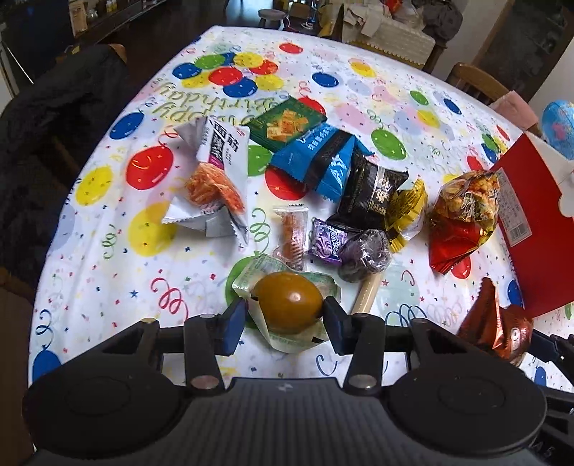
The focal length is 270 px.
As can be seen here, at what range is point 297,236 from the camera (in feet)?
0.648

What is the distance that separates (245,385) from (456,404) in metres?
0.052

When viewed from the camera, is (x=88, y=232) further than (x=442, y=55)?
No

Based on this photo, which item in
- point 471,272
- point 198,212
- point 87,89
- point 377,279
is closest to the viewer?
point 198,212

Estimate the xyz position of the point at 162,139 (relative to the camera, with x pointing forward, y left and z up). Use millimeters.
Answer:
(231, 119, 97)

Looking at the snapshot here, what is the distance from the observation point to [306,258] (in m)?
0.202

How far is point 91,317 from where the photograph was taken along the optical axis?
0.150m

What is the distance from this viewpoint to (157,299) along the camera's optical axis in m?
0.168

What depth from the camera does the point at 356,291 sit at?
0.195 m

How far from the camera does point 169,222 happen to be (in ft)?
0.527

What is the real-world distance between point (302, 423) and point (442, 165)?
1.128 ft

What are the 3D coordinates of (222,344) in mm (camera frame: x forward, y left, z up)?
(100, 24, -42)

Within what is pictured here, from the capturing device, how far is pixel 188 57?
31.1 cm

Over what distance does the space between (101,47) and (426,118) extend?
0.558m

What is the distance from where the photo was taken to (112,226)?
18.3 centimetres

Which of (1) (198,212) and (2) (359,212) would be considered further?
(2) (359,212)

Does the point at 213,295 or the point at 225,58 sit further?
the point at 225,58

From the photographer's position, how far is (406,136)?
0.304m

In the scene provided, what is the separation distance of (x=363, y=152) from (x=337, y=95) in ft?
0.471

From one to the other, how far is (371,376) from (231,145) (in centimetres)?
19.2

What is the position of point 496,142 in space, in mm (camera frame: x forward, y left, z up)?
(386, -425, 193)

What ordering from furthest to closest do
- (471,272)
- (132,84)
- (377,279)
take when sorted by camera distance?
(132,84)
(471,272)
(377,279)

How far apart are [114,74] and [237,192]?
1.300 feet
